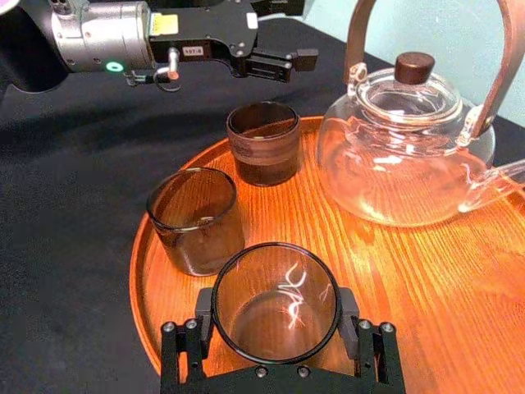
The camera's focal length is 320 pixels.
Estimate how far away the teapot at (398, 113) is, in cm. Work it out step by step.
Physical size ≈ 12.5 cm
Opposite edges: (326, 113), (495, 113)
Apparent size = 495 - 326 = 169 px
Distance = focal length × physical size / apparent size = 320 × 12.5 / 169 = 23.7 cm
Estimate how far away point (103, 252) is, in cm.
28.6
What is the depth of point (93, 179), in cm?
36.6
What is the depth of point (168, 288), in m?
0.25
